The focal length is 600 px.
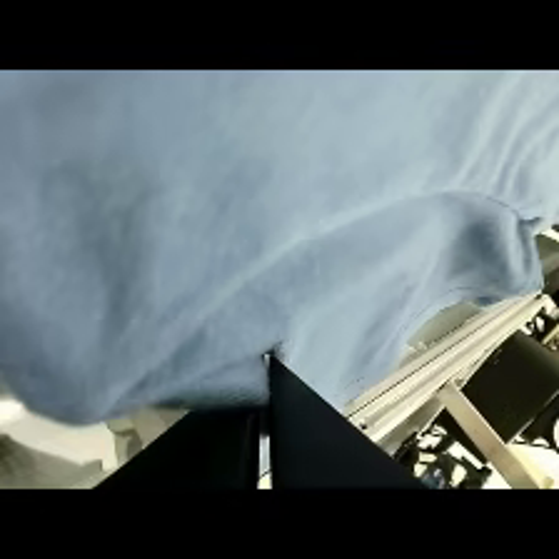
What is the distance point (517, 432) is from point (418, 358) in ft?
0.708

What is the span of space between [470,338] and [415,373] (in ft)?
0.399

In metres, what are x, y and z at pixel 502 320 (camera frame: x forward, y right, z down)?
(0.636, 0.257, 0.033)

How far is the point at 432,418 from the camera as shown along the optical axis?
2.134 feet

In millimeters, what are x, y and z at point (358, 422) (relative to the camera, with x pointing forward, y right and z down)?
(406, 66, 91)

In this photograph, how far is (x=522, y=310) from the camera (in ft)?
2.244

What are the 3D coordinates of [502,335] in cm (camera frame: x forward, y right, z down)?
(62.7, 25.4, 4.9)

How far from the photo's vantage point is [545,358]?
24.99 inches

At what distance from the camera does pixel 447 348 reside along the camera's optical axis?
52.5 cm

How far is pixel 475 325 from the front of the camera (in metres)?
0.578

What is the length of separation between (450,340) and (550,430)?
0.192m

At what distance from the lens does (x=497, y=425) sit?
2.067 ft

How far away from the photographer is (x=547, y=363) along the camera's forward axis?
0.631 m

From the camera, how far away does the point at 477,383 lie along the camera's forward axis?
0.643 m

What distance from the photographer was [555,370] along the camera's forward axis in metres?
0.624
